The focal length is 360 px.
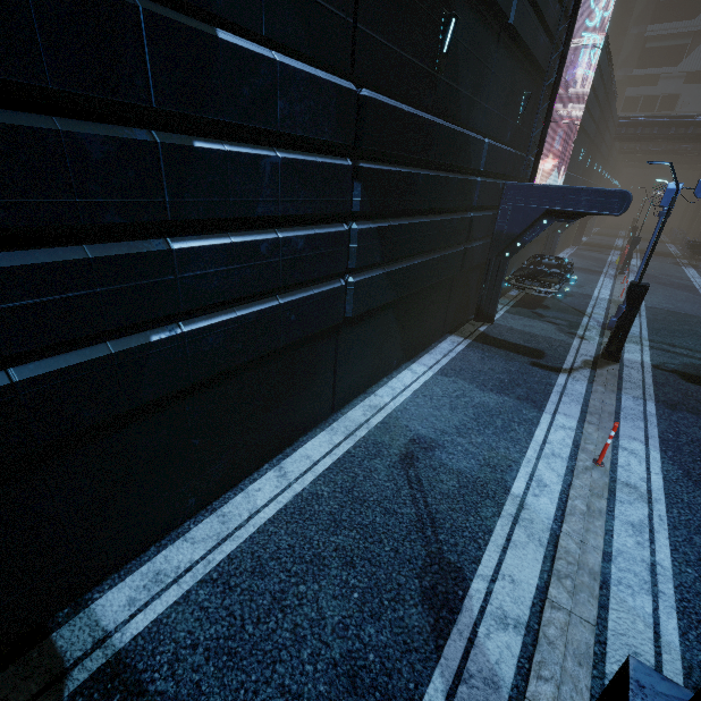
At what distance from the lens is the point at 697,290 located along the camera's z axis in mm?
21768

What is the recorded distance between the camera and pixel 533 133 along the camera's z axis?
509 inches

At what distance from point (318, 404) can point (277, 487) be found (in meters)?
1.81

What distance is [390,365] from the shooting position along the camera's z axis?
962 centimetres

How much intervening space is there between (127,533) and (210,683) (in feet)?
6.41

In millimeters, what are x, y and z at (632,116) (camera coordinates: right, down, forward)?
(27789, -23053, 35803)

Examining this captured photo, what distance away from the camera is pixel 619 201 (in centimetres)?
1053

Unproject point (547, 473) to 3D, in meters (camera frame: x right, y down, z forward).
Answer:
(3.67, 2.30, 6.77)

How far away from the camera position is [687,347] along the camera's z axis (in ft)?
43.1

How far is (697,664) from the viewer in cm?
413

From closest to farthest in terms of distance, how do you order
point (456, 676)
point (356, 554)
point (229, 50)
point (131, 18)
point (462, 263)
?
point (131, 18)
point (229, 50)
point (456, 676)
point (356, 554)
point (462, 263)

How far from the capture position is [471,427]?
26.0 feet

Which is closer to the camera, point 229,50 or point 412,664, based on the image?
point 229,50

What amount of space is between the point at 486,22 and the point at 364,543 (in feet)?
35.9

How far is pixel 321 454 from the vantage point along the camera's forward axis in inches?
269

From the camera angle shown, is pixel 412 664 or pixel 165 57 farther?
pixel 412 664

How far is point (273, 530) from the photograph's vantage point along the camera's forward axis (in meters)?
5.31

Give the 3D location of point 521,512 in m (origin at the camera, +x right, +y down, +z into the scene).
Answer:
(2.79, 2.64, 5.92)

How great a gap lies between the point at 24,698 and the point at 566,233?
38634 millimetres

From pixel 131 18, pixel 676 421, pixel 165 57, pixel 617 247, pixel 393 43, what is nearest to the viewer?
pixel 131 18

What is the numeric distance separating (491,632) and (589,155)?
35391mm

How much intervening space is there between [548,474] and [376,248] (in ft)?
17.4

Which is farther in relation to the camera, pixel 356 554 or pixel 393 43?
pixel 393 43
